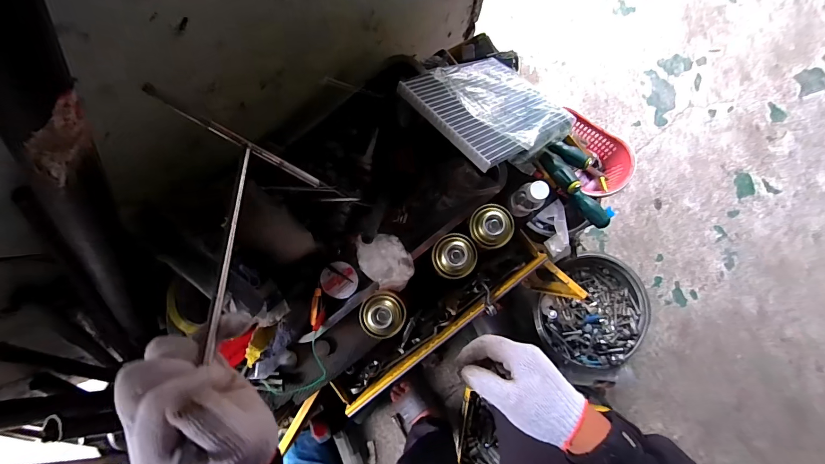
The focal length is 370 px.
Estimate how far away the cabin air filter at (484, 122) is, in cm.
58.3
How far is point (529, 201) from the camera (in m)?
0.561
